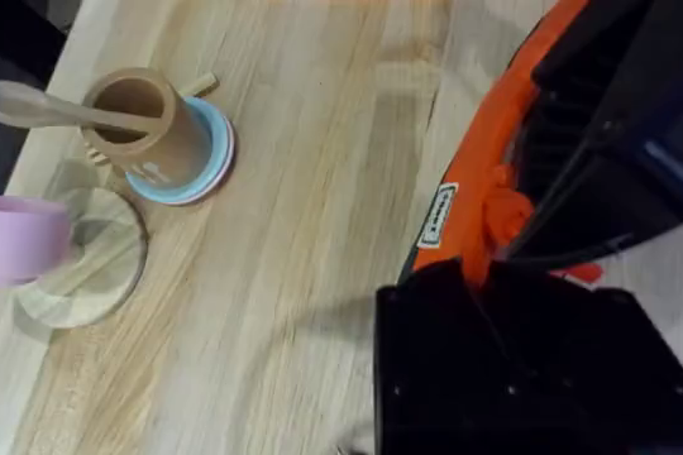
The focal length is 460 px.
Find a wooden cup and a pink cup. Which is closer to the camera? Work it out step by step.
Wooden cup: pixel (163, 156), depth ≈ 27.9 cm
Pink cup: pixel (15, 226), depth ≈ 21.7 cm
Compare the depths: 21.7 < 27.9
Answer: pink cup
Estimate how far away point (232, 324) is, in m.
0.30
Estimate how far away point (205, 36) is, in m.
0.36
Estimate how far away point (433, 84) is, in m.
0.32
